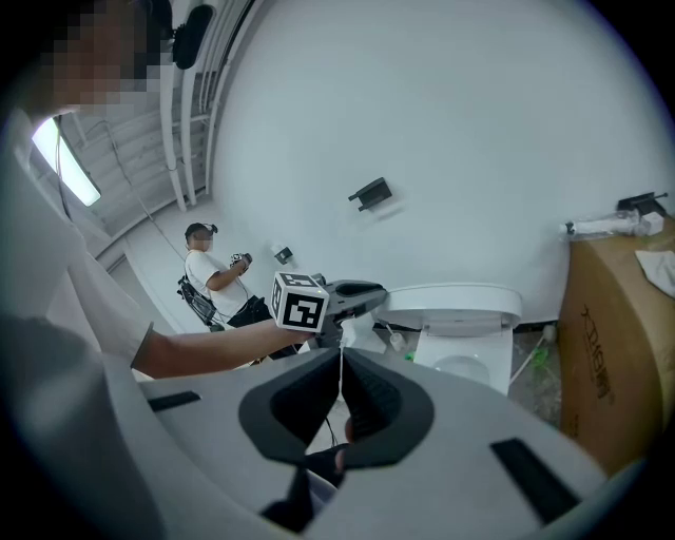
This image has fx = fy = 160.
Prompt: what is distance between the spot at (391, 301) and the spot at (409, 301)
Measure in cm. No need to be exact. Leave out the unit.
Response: 3

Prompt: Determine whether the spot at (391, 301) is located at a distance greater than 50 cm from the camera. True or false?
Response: False.

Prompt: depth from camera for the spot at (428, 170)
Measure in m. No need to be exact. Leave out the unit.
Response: 0.53

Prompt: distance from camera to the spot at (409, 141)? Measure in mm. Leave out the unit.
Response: 503

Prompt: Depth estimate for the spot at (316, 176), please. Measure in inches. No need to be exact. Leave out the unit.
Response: 34

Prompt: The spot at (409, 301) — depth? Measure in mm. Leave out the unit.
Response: 257

